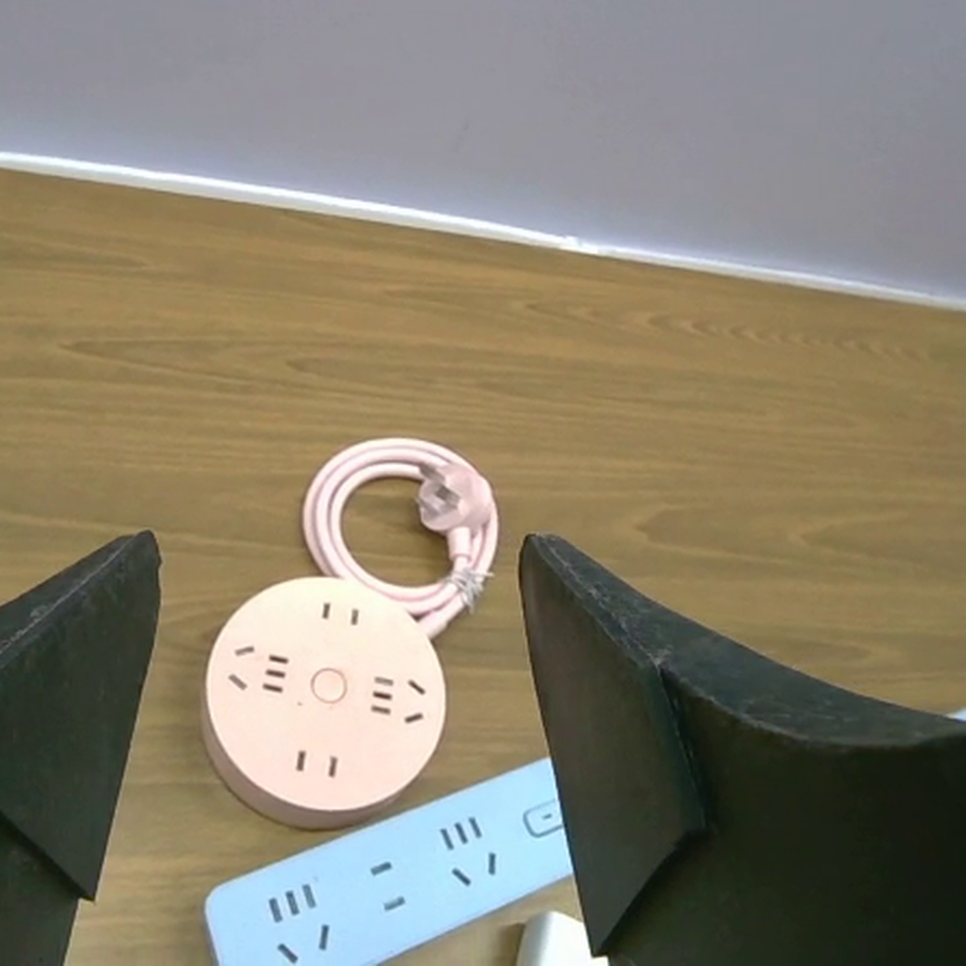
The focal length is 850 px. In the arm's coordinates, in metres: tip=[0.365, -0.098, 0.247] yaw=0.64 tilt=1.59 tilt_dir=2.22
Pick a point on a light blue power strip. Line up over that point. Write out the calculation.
Light blue power strip: at (402, 880)
Where the gripper would land: (223, 883)
Offset right in the image ≈ 0.063 m
Offset up in the image ≈ -0.002 m
Image right, in the arm's axes = (cos(yaw), sin(yaw)) = (cos(0.64), sin(0.64)) = (0.802, 0.597)
Image up, in the arm's axes = (-sin(yaw), cos(yaw)) = (-0.597, 0.802)
Move = offset right · image right + offset up · image up = 0.063 · (0.802, 0.597) + (-0.002) · (-0.597, 0.802) = (0.052, 0.036) m
New position = tip + move = (0.365, -0.098) + (0.052, 0.036) = (0.417, -0.062) m
Distance to move = √(0.052² + 0.036²) = 0.063 m
Already lined up (within 0.02 m)? 0.063 ≥ 0.02, so no
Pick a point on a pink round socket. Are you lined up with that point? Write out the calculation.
Pink round socket: at (326, 678)
Where the gripper would land: (223, 883)
Offset right in the image ≈ 0.032 m
Offset up in the image ≈ 0.073 m
Image right, in the arm's axes = (cos(yaw), sin(yaw)) = (cos(0.64), sin(0.64)) = (0.802, 0.597)
Image up, in the arm's axes = (-sin(yaw), cos(yaw)) = (-0.597, 0.802)
Move = offset right · image right + offset up · image up = 0.032 · (0.802, 0.597) + 0.073 · (-0.597, 0.802) = (-0.018, 0.078) m
New position = tip + move = (0.365, -0.098) + (-0.018, 0.078) = (0.347, -0.020) m
Distance to move = √((-0.018)² + 0.078²) = 0.080 m
Lined up (within 0.02 m)? 0.080 ≥ 0.02, so no
